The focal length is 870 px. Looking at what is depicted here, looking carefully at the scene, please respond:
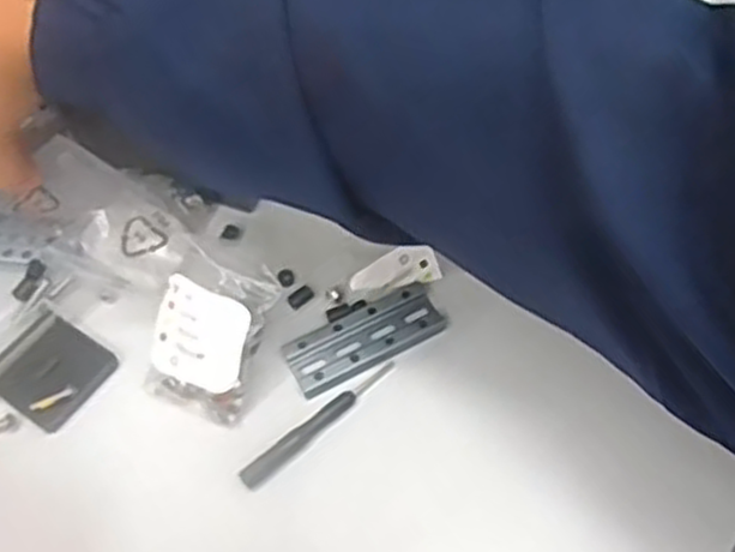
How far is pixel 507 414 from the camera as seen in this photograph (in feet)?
1.13

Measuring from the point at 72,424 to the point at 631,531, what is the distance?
0.22 metres

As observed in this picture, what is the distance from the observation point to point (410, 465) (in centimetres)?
34.2

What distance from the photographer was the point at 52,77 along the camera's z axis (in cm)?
29.0

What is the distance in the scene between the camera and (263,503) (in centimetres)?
34.0

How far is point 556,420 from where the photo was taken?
33.8 cm

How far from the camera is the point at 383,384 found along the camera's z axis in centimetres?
36.0

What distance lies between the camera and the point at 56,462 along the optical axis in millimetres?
358

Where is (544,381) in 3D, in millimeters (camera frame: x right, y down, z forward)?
(71, 42, 345)

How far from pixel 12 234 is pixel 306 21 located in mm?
212

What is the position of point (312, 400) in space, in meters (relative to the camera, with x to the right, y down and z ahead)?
(-0.021, 0.049, 0.357)

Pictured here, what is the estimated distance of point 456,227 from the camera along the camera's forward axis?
0.902 feet

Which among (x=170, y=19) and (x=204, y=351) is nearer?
(x=170, y=19)

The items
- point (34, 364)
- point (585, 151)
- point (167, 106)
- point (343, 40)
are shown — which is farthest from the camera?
point (34, 364)

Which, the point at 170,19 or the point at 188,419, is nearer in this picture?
the point at 170,19

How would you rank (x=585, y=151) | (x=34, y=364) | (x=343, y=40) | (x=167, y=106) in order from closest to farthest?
(x=585, y=151)
(x=343, y=40)
(x=167, y=106)
(x=34, y=364)

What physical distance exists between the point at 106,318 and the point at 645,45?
260 millimetres

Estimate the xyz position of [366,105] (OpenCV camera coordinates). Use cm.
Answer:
(0.0, -5.0, 25.3)

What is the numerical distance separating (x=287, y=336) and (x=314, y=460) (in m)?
0.06

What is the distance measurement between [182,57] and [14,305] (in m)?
0.17

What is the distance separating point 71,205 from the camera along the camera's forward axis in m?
0.41

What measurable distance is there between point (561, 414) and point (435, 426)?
50 millimetres

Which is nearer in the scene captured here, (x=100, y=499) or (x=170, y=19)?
(x=170, y=19)
